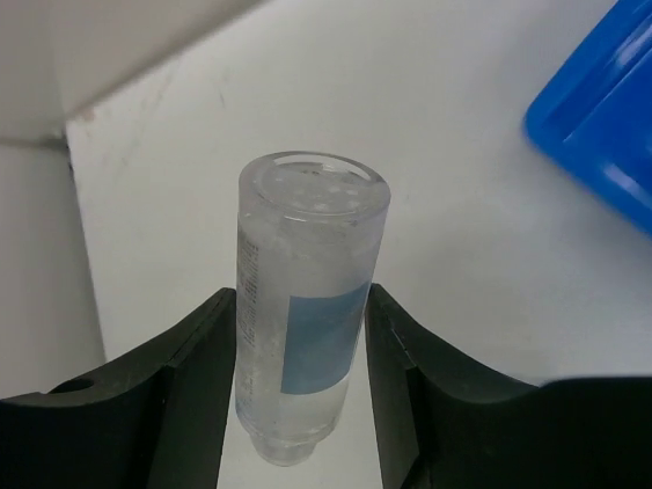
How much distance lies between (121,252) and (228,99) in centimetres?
24.0

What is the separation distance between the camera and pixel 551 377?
11.75 inches

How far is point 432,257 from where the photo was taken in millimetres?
333

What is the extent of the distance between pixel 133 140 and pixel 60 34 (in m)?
0.122

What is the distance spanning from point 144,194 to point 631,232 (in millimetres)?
449

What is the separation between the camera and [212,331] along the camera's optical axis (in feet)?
0.357

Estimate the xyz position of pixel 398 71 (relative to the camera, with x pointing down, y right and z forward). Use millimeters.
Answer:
(-126, 53, 332)

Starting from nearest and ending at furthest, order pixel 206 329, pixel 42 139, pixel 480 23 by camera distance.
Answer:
1. pixel 206 329
2. pixel 480 23
3. pixel 42 139

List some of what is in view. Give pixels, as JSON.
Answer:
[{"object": "clear tube", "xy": [310, 303]}]

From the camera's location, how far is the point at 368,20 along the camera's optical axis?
340mm

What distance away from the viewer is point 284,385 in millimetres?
142

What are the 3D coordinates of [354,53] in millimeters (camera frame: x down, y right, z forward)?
(-146, 22, 348)

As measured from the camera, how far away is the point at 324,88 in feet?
1.201

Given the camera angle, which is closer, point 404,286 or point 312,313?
point 312,313

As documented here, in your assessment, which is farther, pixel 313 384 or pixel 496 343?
pixel 496 343

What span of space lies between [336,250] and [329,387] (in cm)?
5.3

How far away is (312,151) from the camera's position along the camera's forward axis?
379mm

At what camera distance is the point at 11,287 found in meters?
0.595
